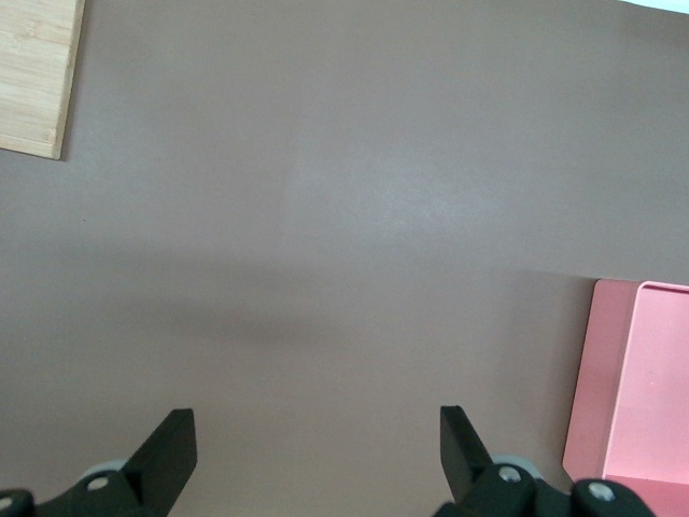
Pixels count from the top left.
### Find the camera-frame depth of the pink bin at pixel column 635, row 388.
24.9 in

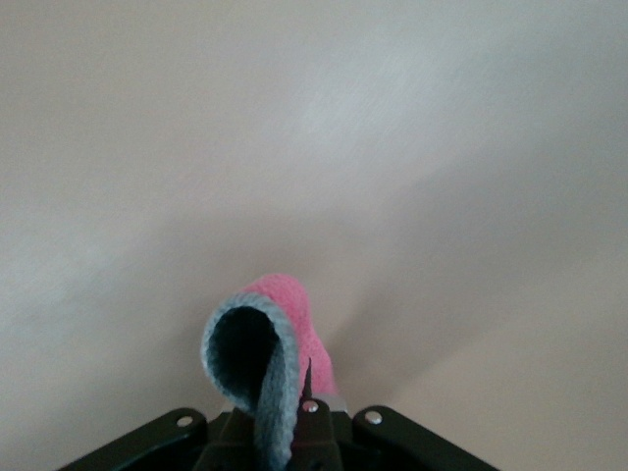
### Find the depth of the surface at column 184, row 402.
9.7 in

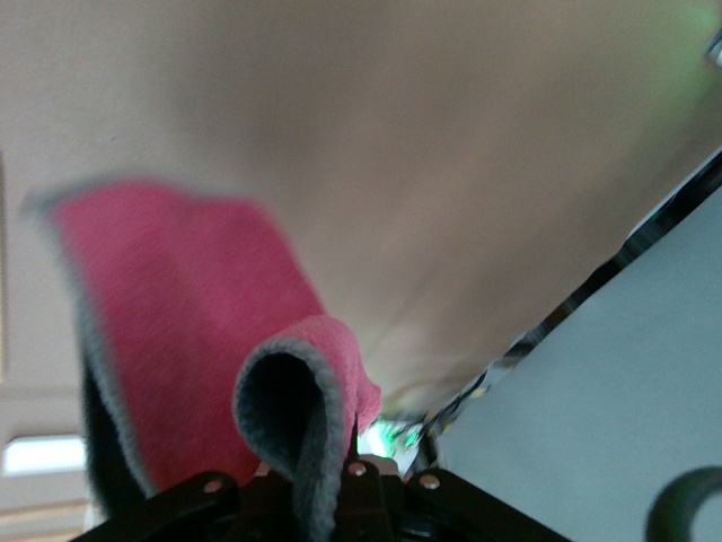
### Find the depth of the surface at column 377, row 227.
21.4 in

